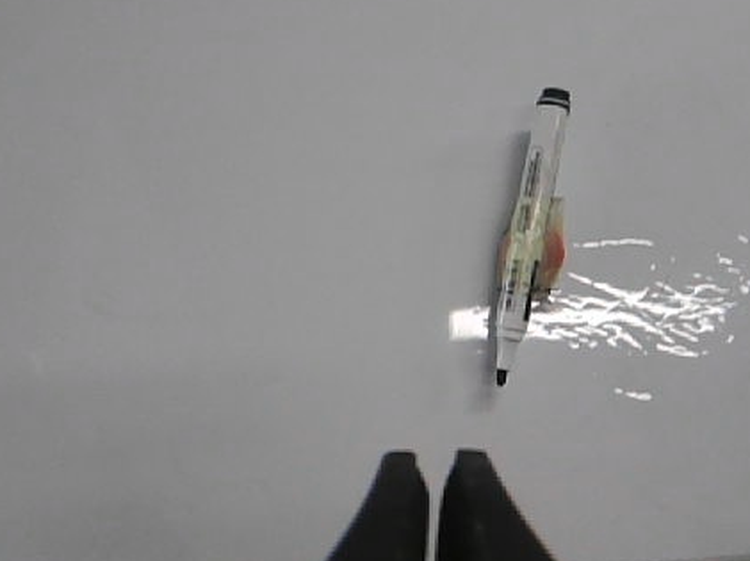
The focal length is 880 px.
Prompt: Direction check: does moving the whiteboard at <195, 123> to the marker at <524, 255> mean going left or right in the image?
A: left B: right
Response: B

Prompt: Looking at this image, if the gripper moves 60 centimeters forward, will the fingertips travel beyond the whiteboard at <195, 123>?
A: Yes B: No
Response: A

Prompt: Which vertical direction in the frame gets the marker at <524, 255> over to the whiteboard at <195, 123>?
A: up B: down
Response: A

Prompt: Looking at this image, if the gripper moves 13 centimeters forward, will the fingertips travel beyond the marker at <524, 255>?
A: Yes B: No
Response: B

